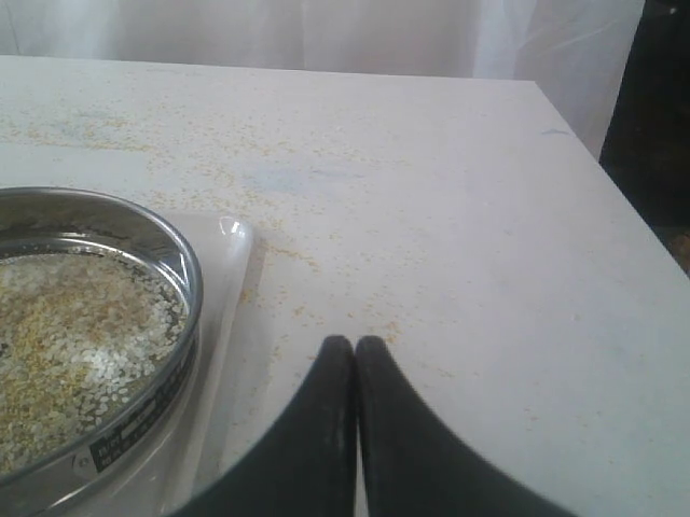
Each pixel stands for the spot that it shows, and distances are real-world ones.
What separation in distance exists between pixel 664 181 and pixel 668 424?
170.5 cm

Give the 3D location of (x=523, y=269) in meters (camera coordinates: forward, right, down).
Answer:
(0.387, 0.130, 0.024)

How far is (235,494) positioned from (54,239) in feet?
1.15

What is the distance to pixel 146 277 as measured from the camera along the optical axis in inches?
13.75

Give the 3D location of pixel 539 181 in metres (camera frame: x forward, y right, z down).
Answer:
(0.488, 0.179, -0.050)

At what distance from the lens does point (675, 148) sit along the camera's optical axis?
6.201 ft

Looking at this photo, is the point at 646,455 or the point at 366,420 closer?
the point at 366,420

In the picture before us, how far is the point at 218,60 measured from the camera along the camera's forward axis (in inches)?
28.75

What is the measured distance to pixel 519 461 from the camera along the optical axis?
0.883 ft

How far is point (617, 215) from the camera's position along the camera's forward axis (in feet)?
1.47

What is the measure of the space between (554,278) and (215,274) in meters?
0.24

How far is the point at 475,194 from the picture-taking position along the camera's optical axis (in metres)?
0.47

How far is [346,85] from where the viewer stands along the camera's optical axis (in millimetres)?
660

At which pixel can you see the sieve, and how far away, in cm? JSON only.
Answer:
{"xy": [65, 324], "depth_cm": 31.3}

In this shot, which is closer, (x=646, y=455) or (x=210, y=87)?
(x=646, y=455)

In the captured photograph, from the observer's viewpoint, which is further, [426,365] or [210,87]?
[210,87]

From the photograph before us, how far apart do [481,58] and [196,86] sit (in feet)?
1.24

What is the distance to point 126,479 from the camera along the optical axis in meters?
0.25
